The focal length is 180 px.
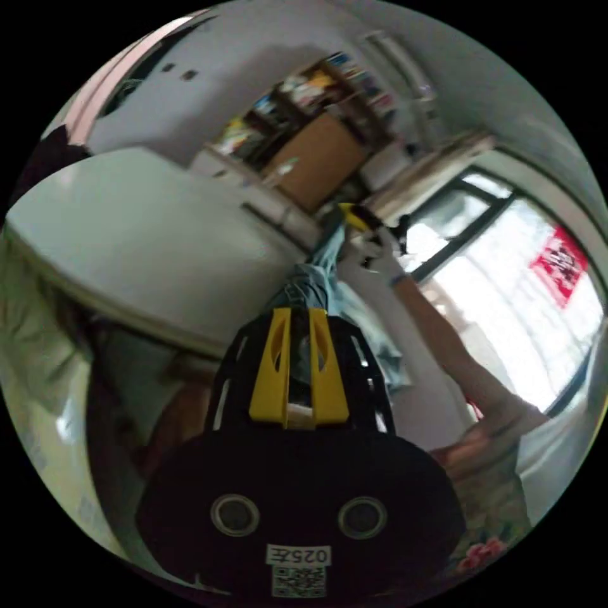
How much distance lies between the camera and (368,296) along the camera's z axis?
116.2 centimetres
